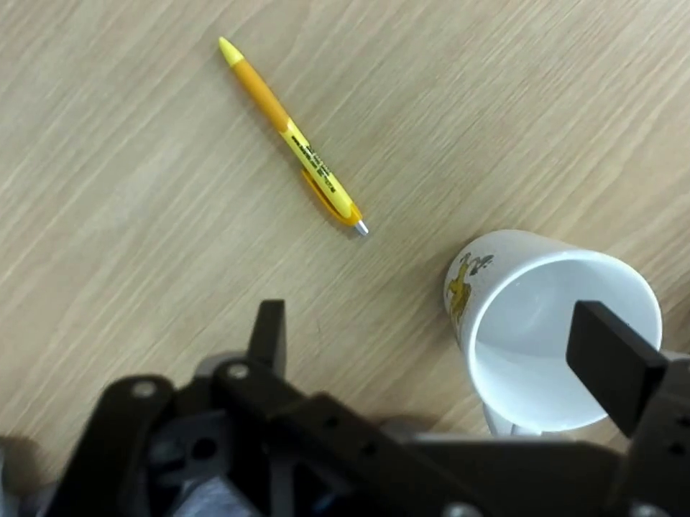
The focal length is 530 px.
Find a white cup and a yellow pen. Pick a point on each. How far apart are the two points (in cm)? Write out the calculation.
White cup: pixel (515, 273), depth ≈ 23.8 cm
Yellow pen: pixel (327, 187), depth ≈ 30.4 cm
Offset across the image ≈ 9.7 cm
Depth offset = 30.4 − 23.8 = 6.6 cm
Straight-line distance = √(offset across the image² + depth offset²) = √(9.7² + 6.6²) = 11.7 cm
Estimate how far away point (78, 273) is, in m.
0.321
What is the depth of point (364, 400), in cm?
35.6
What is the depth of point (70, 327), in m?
0.330
